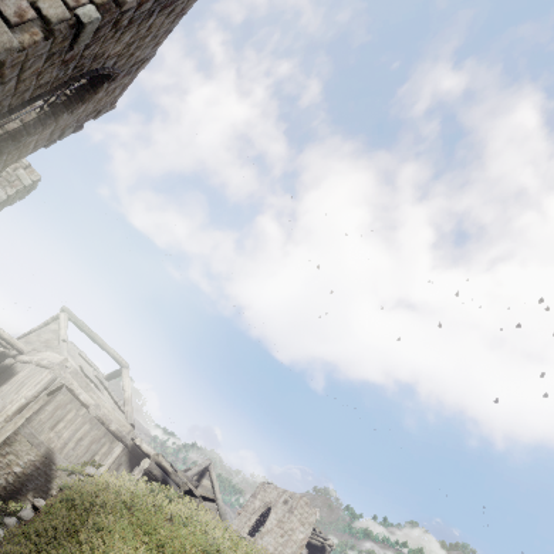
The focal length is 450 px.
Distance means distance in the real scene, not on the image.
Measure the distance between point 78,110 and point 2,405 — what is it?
523 inches

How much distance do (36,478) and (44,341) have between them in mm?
6844

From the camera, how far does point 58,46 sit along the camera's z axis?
19.9ft

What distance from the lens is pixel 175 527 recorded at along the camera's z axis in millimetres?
5864

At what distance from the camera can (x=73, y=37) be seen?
20.2 ft

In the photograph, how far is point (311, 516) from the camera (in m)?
33.6

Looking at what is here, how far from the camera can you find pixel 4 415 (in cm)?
1628

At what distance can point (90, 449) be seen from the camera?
62.7 feet

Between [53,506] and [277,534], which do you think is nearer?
[53,506]

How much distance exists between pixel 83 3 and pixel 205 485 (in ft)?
92.6

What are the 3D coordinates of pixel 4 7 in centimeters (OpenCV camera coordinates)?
(-339, -334, 526)

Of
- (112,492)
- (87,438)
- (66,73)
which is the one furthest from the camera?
(87,438)

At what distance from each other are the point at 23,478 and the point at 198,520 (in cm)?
1483

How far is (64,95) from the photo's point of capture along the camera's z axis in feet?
30.0

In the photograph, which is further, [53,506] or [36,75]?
[53,506]

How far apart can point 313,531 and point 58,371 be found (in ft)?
87.1

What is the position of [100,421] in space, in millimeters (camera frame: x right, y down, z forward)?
(-8038, 6485, 19527)

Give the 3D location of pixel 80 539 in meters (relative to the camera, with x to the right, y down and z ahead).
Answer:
(-2.40, 3.17, 5.22)

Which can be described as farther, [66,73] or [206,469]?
[206,469]

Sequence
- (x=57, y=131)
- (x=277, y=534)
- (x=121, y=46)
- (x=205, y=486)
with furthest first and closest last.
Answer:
(x=277, y=534)
(x=205, y=486)
(x=57, y=131)
(x=121, y=46)

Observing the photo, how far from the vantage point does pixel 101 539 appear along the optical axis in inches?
211

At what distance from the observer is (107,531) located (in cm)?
519

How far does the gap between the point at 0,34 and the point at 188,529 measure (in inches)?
265
